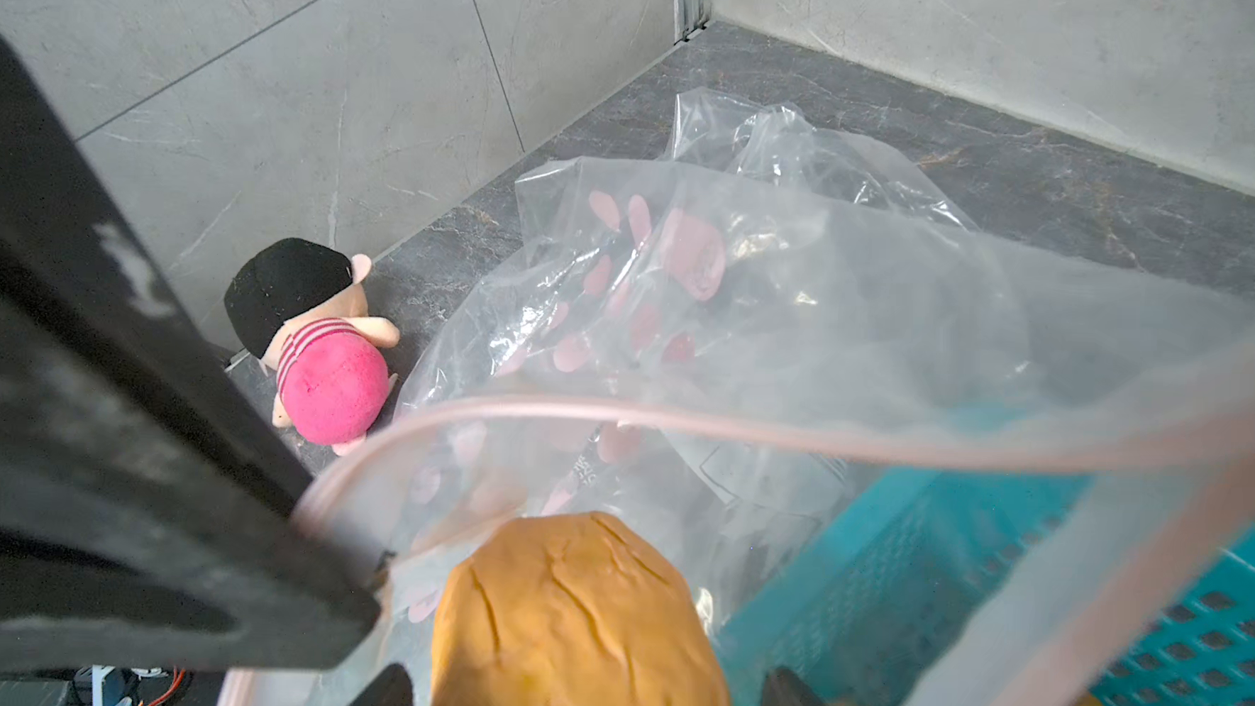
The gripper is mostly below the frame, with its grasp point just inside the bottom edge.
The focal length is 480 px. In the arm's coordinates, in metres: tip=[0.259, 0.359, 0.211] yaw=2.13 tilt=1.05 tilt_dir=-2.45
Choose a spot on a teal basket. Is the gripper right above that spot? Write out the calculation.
Teal basket: pixel (975, 524)
Where the gripper would land: (596, 686)
Error right in the image: about 0.148 m
Error up in the image: about 0.071 m
Image right, in the arm's axes = (cos(yaw), sin(yaw)) = (cos(2.13), sin(2.13)) = (-0.531, 0.848)
Image up, in the arm's axes = (-sin(yaw), cos(yaw)) = (-0.848, -0.531)
Move = error right * image right + error up * image up = 0.148 * (-0.531, 0.848) + 0.071 * (-0.848, -0.531) = (-0.139, 0.088) m
Target = tip + move = (0.259, 0.359) + (-0.139, 0.088) = (0.120, 0.447) m
Distance to move = sqrt((-0.139)^2 + 0.088^2) = 0.165 m
Lined up (within 0.02 m)? 0.165 >= 0.02, so no
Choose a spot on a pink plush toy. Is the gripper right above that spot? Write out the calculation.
Pink plush toy: pixel (303, 323)
Where the gripper would land: (596, 686)
Error right in the image: about -0.277 m
Error up in the image: about 0.259 m
Image right, in the arm's axes = (cos(yaw), sin(yaw)) = (cos(2.13), sin(2.13)) = (-0.531, 0.848)
Image up, in the arm's axes = (-sin(yaw), cos(yaw)) = (-0.848, -0.531)
Move = error right * image right + error up * image up = -0.277 * (-0.531, 0.848) + 0.259 * (-0.848, -0.531) = (-0.073, -0.372) m
Target = tip + move = (0.259, 0.359) + (-0.073, -0.372) = (0.186, -0.013) m
Distance to move = sqrt((-0.073)^2 + (-0.372)^2) = 0.379 m
Lined up (within 0.02 m)? 0.379 >= 0.02, so no
